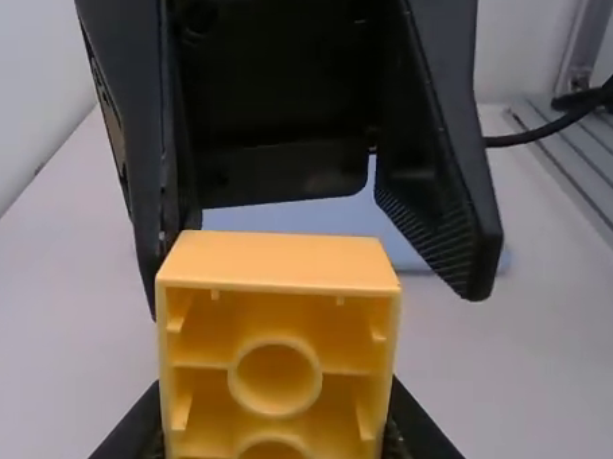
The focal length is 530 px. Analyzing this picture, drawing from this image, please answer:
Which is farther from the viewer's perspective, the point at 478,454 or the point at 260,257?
the point at 478,454

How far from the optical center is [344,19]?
0.437ft

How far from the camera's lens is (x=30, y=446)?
0.352 m

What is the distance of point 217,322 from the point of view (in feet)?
0.243

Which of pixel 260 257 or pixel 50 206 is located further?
pixel 50 206

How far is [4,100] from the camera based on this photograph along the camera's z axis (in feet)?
1.977

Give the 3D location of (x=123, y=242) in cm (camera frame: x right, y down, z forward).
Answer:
(-19.5, 1.4, 54.8)

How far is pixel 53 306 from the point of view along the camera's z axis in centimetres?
46.5

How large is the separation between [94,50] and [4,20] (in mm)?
614

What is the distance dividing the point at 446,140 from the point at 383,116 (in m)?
0.046

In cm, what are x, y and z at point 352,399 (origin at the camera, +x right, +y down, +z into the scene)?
(0.7, 2.5, 8.0)

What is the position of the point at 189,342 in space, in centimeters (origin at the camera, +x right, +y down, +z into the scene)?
(-1.7, 1.6, 7.4)

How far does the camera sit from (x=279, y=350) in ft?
0.257

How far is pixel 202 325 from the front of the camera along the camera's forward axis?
74 mm

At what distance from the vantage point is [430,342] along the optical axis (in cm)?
45.0

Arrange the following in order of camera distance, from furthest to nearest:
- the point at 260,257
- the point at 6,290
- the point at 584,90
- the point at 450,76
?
the point at 584,90
the point at 6,290
the point at 450,76
the point at 260,257

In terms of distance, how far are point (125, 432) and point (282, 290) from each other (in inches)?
1.12

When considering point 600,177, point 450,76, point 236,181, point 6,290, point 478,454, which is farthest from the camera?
point 600,177

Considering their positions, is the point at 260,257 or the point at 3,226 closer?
the point at 260,257

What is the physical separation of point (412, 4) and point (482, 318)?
0.409m

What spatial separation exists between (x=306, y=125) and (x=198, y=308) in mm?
88

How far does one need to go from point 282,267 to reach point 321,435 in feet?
0.084

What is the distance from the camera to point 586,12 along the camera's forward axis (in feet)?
2.725
